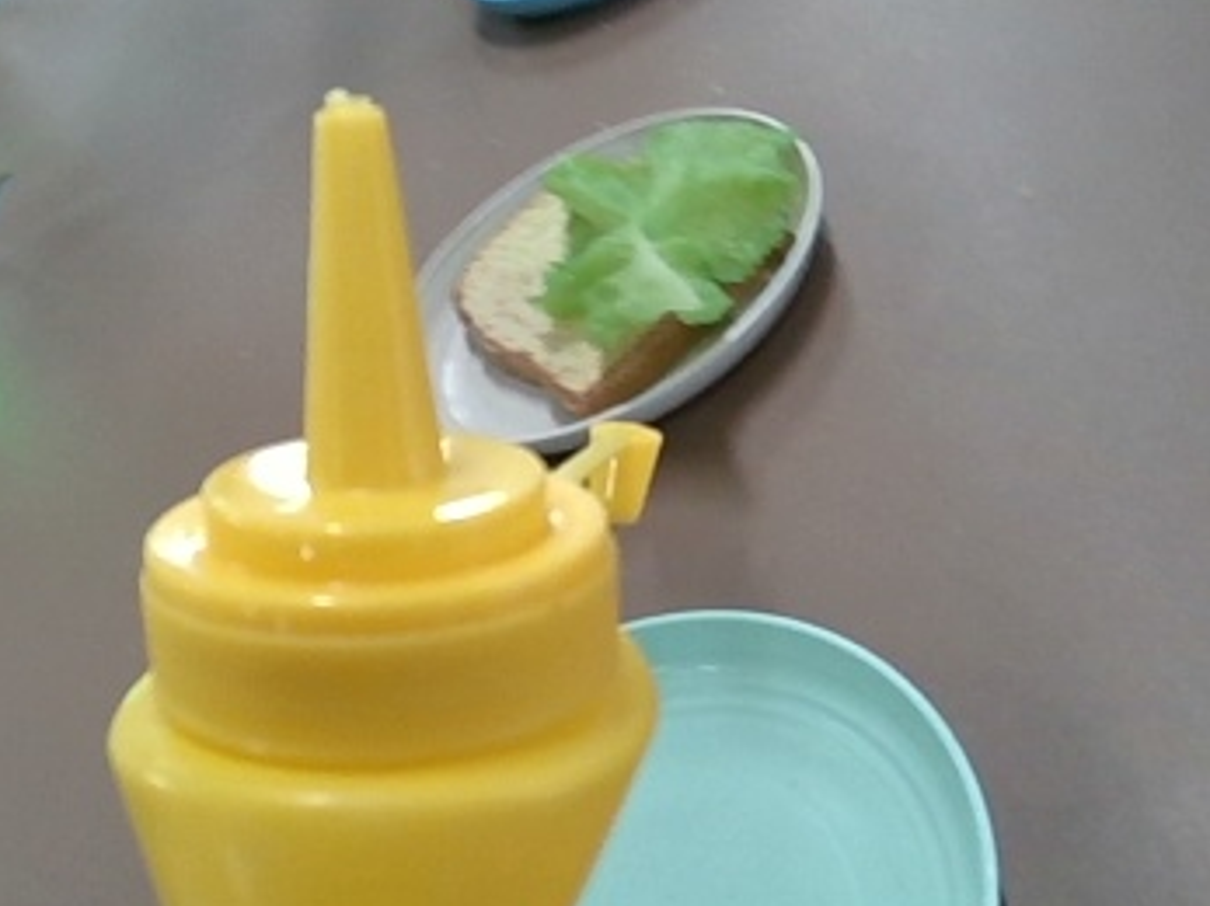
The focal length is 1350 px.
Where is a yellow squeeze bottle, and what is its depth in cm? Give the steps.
Location: (374, 747)
Edge pixels: (131, 695), (597, 851)
Span in the image = sqrt((597 - 131)**2 + (851 - 695)**2) = 491 px
Actual span ~ 3.7 cm
Depth = focal length * actual span / span in the image = 1350 * 3.7 / 491 = 10.2 cm
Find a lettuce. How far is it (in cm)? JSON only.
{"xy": [671, 224], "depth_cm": 52.2}
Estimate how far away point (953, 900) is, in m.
0.333
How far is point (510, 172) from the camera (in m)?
0.702
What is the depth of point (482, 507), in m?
0.097
